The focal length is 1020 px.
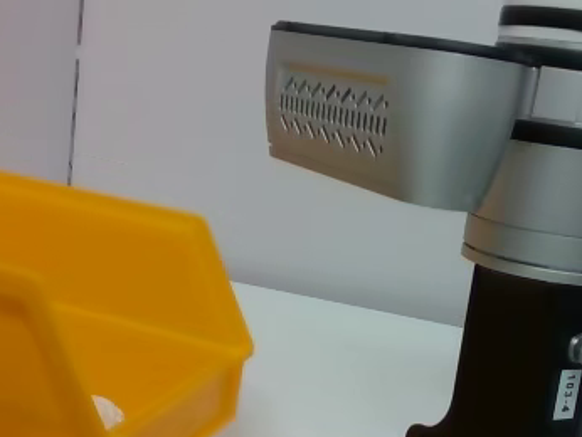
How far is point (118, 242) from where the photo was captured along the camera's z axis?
511mm

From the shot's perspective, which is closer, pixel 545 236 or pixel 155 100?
pixel 545 236

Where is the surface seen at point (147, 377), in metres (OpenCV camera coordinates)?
(-0.072, 0.080, 0.513)

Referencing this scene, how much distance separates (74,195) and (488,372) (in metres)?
0.267

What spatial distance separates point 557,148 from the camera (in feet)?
0.989

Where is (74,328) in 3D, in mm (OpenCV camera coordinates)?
(-110, 56, 525)

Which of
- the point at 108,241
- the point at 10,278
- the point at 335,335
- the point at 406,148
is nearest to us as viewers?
the point at 406,148

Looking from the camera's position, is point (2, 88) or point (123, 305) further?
point (2, 88)

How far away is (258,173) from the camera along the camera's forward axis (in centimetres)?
83.6

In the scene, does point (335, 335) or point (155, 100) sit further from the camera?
point (155, 100)

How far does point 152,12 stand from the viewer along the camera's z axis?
2.694 feet

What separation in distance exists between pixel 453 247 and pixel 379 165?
0.539 metres

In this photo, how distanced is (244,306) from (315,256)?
0.095 meters

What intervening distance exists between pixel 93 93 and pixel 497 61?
0.611m

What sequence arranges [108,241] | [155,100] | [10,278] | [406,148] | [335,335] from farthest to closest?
[155,100] → [335,335] → [108,241] → [10,278] → [406,148]

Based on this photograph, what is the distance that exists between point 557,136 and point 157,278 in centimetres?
25.7

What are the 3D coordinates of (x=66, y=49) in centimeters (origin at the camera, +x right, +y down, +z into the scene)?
(-17.5, -13.1, 82.4)

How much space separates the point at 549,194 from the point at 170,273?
0.802 ft

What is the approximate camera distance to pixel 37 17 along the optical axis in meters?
0.790

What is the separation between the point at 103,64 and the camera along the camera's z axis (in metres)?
0.840

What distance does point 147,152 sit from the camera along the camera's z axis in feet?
2.790

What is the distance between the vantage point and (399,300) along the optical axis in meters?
0.836

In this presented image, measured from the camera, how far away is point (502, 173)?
0.310 metres
